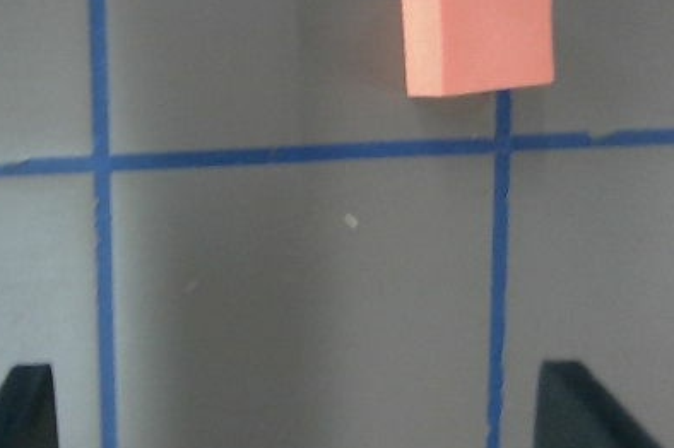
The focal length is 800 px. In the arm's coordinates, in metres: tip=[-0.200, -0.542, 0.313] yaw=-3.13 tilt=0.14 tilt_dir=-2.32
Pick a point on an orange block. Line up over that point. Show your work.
Orange block: pixel (479, 28)
Going straight down, the gripper lands at: (215, 194)
Error right in the picture ≈ 0.136 m
Error up in the picture ≈ 0.091 m
Picture right, in the arm's axes = (cos(yaw), sin(yaw)) = (cos(-3.13), sin(-3.13)) = (-1.000, -0.012)
Picture up, in the arm's axes = (-sin(yaw), cos(yaw)) = (0.012, -1.000)
Move = error right × picture right + error up × picture up = 0.136 × (-1.000, -0.012) + 0.091 × (0.012, -1.000) = (-0.135, -0.093) m
New position = tip + move = (-0.200, -0.542) + (-0.135, -0.093) = (-0.335, -0.635) m
Length of the move = √((-0.135)² + (-0.093)²) = 0.164 m
Lined up before the move (within 0.02 m)? 0.164 ≥ 0.02, so no
